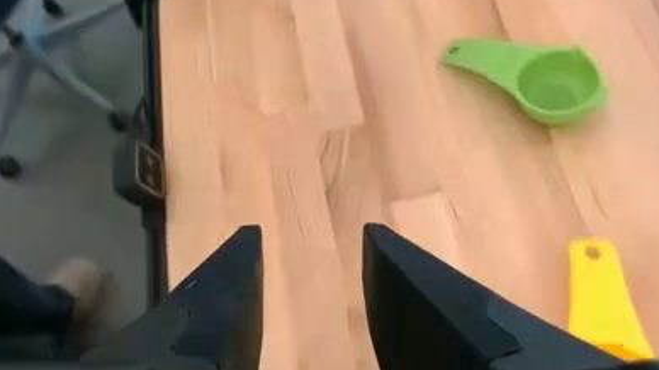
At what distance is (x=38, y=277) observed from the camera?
1.420m

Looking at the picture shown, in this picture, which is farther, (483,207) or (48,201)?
(48,201)

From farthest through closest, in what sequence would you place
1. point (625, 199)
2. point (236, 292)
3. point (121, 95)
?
1. point (121, 95)
2. point (625, 199)
3. point (236, 292)

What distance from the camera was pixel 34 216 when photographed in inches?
58.77

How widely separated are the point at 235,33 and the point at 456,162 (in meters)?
0.263

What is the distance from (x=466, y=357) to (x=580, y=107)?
40.7 centimetres

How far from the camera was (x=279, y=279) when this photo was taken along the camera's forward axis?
0.456 m

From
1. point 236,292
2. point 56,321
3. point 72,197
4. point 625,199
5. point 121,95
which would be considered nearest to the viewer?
point 236,292

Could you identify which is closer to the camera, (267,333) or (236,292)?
(236,292)

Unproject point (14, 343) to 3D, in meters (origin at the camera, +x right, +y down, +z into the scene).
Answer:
(-0.616, 0.312, 1.024)

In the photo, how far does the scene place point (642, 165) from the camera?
0.439 m

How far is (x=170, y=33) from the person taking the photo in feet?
1.902

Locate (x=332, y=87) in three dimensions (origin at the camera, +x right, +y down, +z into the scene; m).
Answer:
(0.001, -0.092, 0.516)

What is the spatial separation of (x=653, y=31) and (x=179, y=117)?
1.387ft

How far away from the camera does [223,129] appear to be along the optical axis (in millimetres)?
520

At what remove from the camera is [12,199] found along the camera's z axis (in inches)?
60.24

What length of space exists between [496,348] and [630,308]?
36.2 cm

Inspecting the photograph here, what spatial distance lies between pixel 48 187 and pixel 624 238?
150.7 centimetres

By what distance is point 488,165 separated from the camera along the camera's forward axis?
460mm

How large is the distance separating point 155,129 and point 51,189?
117.2 cm

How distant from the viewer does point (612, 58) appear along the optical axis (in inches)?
18.69

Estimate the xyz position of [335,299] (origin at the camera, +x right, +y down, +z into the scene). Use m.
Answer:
(0.003, 0.090, 0.443)

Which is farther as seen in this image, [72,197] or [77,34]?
[77,34]
